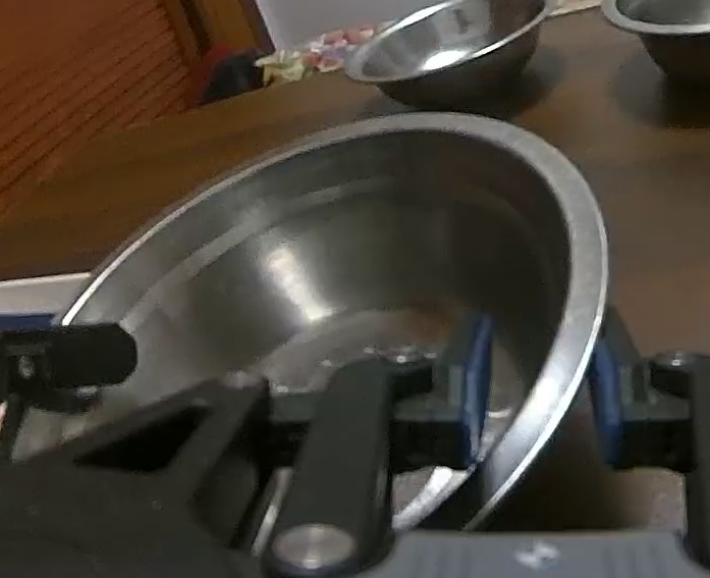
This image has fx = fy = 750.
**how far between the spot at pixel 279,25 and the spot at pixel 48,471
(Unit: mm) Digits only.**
2617

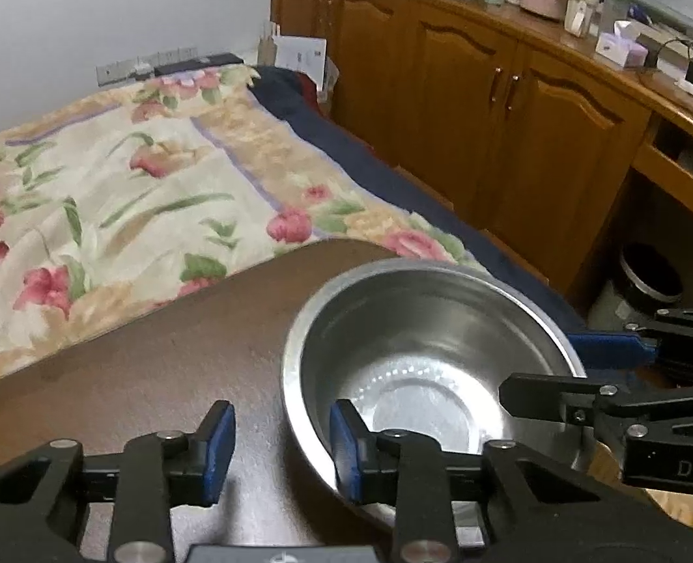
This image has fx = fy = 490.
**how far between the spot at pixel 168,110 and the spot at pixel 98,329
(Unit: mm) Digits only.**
592

